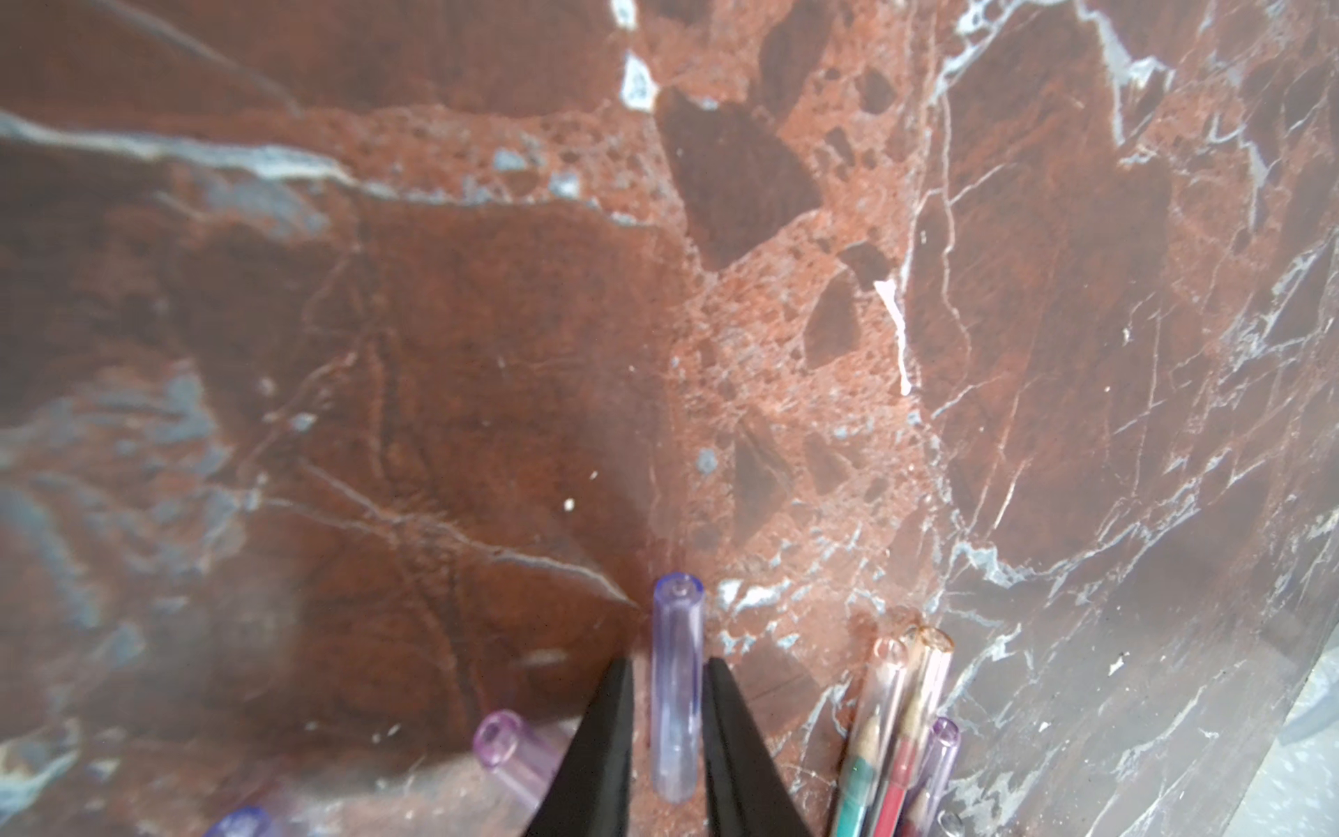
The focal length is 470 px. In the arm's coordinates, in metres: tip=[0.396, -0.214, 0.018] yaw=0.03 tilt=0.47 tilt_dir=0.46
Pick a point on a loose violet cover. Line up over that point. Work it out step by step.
Loose violet cover: pixel (678, 622)
Where the gripper would land: (664, 679)
Gap right in the picture ≈ 0.002 m
Gap up in the picture ≈ 0.013 m
Picture right, in the arm's axes = (cos(yaw), sin(yaw)) = (cos(0.03), sin(0.03)) = (1.000, 0.030)
Picture up, in the arm's axes = (-sin(yaw), cos(yaw)) = (-0.030, 1.000)
Move = gap right × picture right + gap up × picture up = 0.002 × (1.000, 0.030) + 0.013 × (-0.030, 1.000) = (0.002, 0.013) m
New position = tip + move = (0.396, -0.214) + (0.002, 0.013) = (0.398, -0.201) m
Distance to move = √(0.002² + 0.013²) = 0.013 m
Lined up to begin with (within 0.02 m)? 0.013 < 0.02, so yes
